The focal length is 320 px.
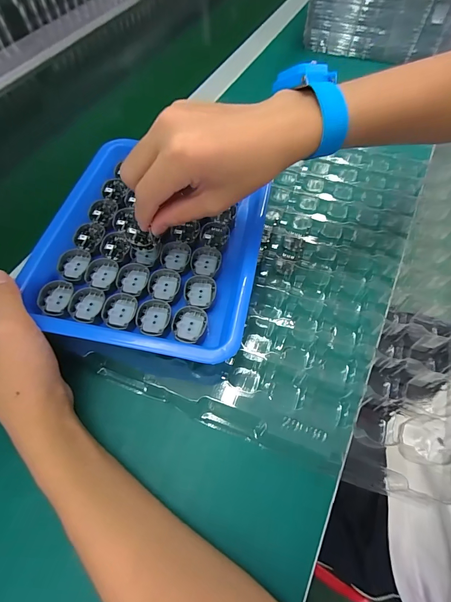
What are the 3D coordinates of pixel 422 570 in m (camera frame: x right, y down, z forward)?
(0.180, 0.246, 0.290)

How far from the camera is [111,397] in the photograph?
0.245m

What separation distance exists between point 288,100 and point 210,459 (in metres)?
0.252

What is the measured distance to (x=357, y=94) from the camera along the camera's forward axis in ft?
0.714

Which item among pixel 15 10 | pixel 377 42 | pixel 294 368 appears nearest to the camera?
pixel 294 368

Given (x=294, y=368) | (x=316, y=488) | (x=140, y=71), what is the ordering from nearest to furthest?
1. (x=316, y=488)
2. (x=294, y=368)
3. (x=140, y=71)

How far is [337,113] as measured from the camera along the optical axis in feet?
0.683

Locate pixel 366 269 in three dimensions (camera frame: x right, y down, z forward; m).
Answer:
(0.134, -0.030, 0.301)

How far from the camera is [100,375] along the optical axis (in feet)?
0.829

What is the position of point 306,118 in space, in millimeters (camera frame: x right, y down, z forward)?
(52, -118, 204)

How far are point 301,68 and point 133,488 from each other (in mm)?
282

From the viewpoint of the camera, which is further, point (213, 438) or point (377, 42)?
point (377, 42)

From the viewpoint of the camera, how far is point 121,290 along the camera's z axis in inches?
9.90

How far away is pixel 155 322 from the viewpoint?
23.7 cm

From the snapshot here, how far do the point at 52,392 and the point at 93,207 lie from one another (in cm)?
17.0

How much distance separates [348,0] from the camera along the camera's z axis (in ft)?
1.511

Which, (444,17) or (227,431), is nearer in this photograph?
(227,431)

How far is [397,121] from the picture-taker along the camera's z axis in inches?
9.36

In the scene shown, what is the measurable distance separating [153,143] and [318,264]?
18.7 cm

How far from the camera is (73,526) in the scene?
0.162 meters

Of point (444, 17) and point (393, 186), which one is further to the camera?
point (444, 17)

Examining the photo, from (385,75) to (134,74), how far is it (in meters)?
1.361
